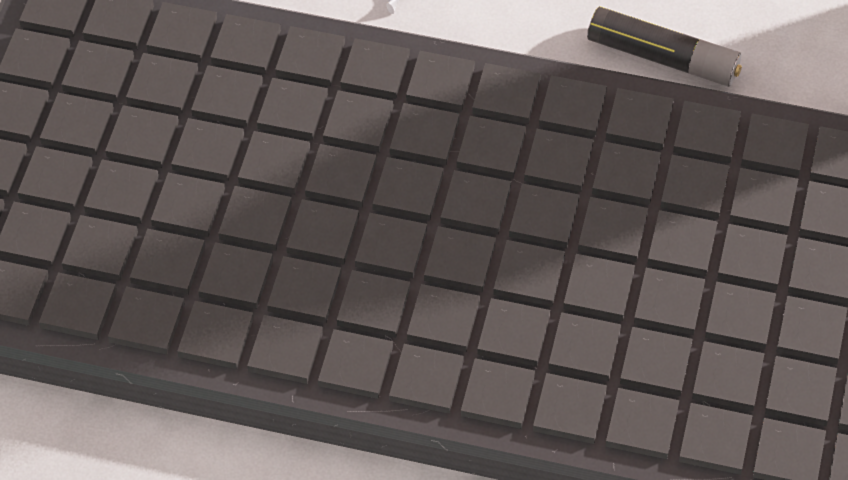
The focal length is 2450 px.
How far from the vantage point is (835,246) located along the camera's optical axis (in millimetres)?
655

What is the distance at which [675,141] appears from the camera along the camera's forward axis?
674mm

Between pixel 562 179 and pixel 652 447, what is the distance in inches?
3.37

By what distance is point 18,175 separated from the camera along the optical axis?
2.208 feet

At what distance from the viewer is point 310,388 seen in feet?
2.08

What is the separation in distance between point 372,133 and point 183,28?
0.216ft

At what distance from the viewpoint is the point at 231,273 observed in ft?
2.14

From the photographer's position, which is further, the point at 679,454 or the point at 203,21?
the point at 203,21

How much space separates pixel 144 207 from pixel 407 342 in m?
0.08

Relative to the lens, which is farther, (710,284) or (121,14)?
(121,14)

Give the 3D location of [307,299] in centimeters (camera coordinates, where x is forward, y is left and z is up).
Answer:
(64.7, 3.1, -1.6)

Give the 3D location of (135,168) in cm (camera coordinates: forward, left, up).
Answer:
(67.0, 7.9, 2.0)

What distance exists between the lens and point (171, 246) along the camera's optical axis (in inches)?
25.83

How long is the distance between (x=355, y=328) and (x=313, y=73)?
84 millimetres

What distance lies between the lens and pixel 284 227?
0.66m

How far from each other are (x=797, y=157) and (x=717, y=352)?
67mm

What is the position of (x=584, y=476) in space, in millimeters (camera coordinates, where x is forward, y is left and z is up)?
(622, -41, -60)

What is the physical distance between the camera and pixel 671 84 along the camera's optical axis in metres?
0.69

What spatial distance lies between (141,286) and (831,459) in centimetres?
18.7

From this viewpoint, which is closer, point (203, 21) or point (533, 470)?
point (533, 470)

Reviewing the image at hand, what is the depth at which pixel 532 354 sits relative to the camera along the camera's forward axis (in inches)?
25.07
